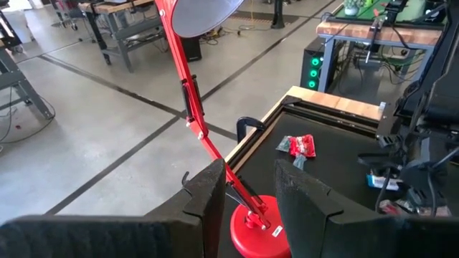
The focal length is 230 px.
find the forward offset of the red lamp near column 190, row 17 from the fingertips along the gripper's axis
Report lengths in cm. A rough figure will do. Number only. 22
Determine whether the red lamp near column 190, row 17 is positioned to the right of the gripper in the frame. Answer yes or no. no
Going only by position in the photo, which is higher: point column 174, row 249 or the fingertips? the fingertips
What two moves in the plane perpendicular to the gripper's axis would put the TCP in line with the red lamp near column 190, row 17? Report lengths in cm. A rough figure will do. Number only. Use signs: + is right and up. [-6, 9]
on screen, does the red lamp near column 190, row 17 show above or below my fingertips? above
